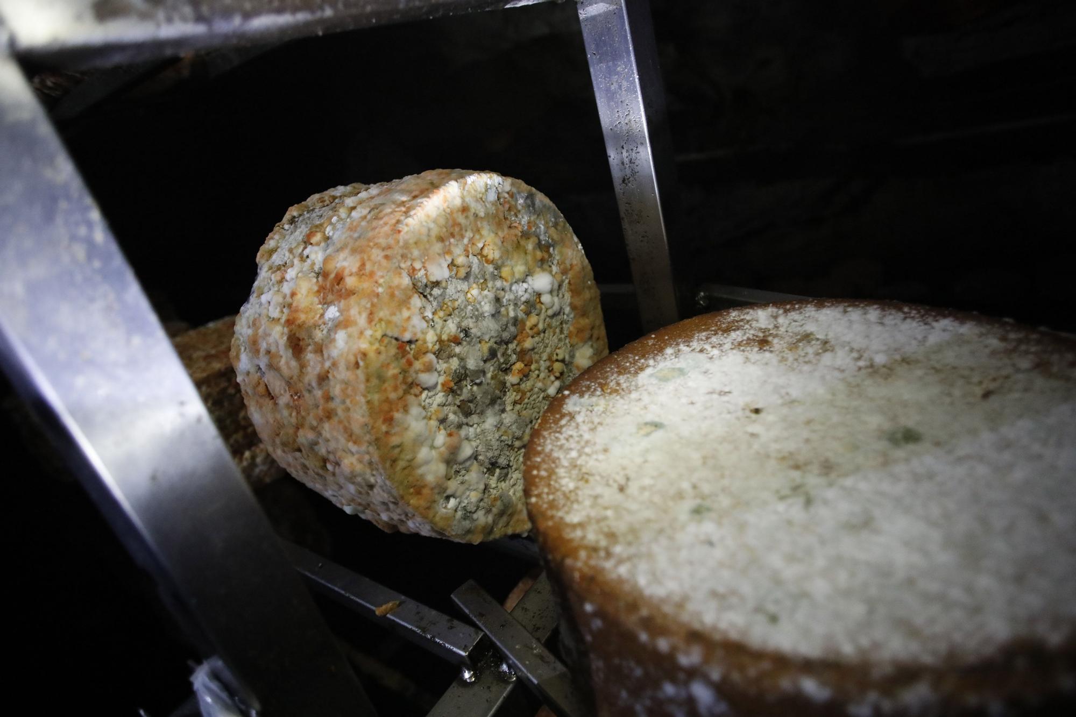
As far as I can tell, the stainless steel bar at (388, 608) is 0.405 m from the camera.
The camera is separated from the round cheese at (415, 345) by 0.353 m.
The spot at pixel (687, 583) appears at a camera distance of 0.258 m.
Relative to the camera, the spot at pixel (441, 373) sits at a depth of 0.367 m.
Along the camera's viewing axis, the spot at pixel (467, 490) is 0.385 m out.
From the lens, the spot at pixel (142, 408) is about 0.229 m away.
